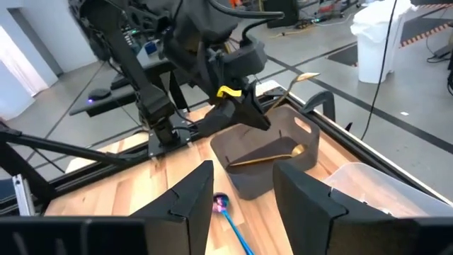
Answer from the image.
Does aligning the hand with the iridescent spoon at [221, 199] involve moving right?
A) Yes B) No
B
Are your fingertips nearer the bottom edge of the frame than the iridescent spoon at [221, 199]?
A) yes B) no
B
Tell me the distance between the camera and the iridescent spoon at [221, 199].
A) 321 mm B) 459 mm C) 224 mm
B
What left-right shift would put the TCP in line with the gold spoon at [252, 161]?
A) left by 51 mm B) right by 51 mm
B
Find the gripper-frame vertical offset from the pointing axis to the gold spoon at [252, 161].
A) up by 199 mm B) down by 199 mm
B
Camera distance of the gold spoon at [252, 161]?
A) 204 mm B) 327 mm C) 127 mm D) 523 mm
D
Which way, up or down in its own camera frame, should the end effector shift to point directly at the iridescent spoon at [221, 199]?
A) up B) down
B
